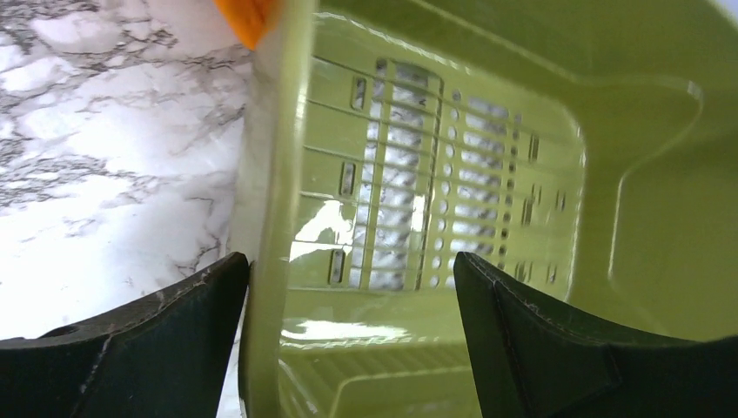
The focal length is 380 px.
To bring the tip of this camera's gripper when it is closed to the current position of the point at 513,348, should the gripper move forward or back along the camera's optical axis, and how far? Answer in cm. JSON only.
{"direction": "back", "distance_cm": 5.7}

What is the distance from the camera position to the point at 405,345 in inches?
12.22

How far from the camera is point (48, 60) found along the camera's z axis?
20.6cm

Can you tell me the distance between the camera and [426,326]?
0.325 metres

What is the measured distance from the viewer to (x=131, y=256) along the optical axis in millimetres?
227

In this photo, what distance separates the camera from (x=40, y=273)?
20.5 cm

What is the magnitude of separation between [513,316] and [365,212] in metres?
0.205

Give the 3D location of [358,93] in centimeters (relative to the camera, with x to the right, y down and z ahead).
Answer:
(-1.1, -9.0, 28.3)

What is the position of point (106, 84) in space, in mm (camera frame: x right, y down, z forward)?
(-156, -76, 219)

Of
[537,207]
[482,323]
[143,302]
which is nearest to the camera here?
[143,302]

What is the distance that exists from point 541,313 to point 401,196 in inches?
8.63

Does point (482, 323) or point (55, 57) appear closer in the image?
point (482, 323)

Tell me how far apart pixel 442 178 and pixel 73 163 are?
0.823 feet

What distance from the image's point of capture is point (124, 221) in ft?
0.737

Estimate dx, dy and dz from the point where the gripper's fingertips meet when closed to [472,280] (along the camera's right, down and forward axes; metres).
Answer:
(0.040, 0.004, -0.024)

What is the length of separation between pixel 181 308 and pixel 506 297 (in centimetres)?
8.2

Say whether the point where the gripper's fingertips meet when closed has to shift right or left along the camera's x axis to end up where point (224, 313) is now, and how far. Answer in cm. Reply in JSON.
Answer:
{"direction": "left", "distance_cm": 4.0}

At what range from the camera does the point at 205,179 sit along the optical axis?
0.811 ft

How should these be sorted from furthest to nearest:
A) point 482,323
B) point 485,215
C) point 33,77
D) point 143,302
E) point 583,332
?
point 485,215
point 33,77
point 482,323
point 143,302
point 583,332

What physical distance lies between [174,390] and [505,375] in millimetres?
82

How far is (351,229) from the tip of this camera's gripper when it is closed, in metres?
0.138

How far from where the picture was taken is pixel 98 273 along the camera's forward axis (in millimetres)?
218

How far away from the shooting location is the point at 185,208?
0.241 metres

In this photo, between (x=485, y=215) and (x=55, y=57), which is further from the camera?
(x=485, y=215)

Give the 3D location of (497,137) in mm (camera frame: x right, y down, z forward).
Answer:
(111, -68, 336)

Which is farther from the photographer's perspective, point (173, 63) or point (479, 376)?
point (173, 63)
